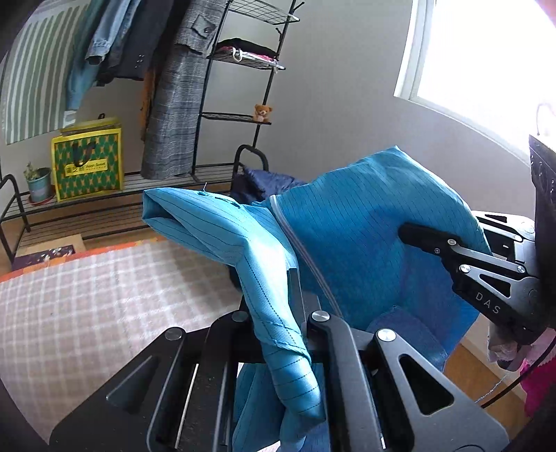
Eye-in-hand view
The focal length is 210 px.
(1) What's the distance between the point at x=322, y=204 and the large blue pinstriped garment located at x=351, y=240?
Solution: Roughly 4.2 cm.
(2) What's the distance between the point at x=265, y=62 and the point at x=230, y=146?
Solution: Roughly 61.9 cm.
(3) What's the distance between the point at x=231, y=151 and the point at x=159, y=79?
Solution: Roughly 78.8 cm.
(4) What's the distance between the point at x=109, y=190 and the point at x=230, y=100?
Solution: Roughly 90.8 cm.
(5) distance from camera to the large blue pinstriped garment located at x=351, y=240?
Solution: Roughly 17.6 cm.
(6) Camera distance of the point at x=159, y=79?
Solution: Roughly 54.1 cm.
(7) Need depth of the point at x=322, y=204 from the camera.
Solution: Roughly 19.2 cm.
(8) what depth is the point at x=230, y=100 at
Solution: Roughly 119.2 cm.
